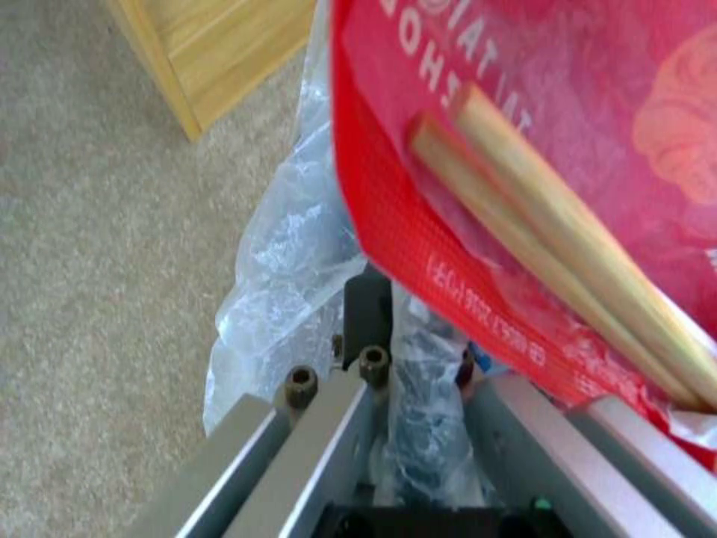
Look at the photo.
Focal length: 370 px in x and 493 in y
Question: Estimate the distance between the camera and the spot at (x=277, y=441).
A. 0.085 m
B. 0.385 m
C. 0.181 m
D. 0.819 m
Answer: A

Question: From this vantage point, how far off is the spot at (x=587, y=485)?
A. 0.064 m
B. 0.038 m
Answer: A

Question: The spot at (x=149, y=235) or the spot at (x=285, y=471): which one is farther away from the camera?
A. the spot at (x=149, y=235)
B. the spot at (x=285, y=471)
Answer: A

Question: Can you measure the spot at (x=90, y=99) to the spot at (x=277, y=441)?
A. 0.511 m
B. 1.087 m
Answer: A

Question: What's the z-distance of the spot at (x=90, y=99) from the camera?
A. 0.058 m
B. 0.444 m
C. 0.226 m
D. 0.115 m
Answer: B

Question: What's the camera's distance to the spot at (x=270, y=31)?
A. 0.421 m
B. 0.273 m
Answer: A

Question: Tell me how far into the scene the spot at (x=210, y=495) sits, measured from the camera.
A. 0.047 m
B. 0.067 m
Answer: B

